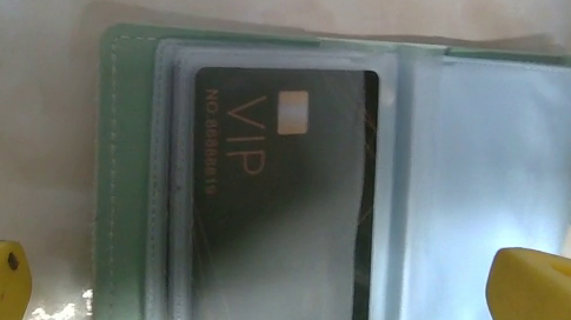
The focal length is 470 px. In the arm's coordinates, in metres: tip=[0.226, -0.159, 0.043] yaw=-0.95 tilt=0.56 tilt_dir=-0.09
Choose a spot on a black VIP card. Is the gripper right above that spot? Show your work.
Black VIP card: pixel (284, 188)
Where the gripper would land: (226, 237)
Error right in the picture: about 0.015 m
Error up in the picture: about 0.011 m
Picture right, in the arm's axes = (cos(yaw), sin(yaw)) = (cos(-0.95), sin(-0.95)) = (0.582, -0.813)
Picture up, in the arm's axes = (-sin(yaw), cos(yaw)) = (0.813, 0.582)
Move = error right * picture right + error up * picture up = 0.015 * (0.582, -0.813) + 0.011 * (0.813, 0.582) = (0.018, -0.006) m
Target = tip + move = (0.226, -0.159) + (0.018, -0.006) = (0.244, -0.165) m
Distance to move = sqrt(0.018^2 + (-0.006)^2) = 0.019 m
Lined up (within 0.02 m)? 0.019 < 0.02, so yes
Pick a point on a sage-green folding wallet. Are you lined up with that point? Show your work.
Sage-green folding wallet: pixel (491, 130)
Where the gripper would land: (226, 237)
Error right in the picture: about 0.084 m
Error up in the picture: about 0.023 m
Picture right, in the arm's axes = (cos(yaw), sin(yaw)) = (cos(-0.95), sin(-0.95)) = (0.582, -0.813)
Picture up, in the arm's axes = (-sin(yaw), cos(yaw)) = (0.813, 0.582)
Move = error right * picture right + error up * picture up = 0.084 * (0.582, -0.813) + 0.023 * (0.813, 0.582) = (0.068, -0.055) m
Target = tip + move = (0.226, -0.159) + (0.068, -0.055) = (0.294, -0.214) m
Distance to move = sqrt(0.068^2 + (-0.055)^2) = 0.087 m
Lined up (within 0.02 m)? 0.087 >= 0.02, so no
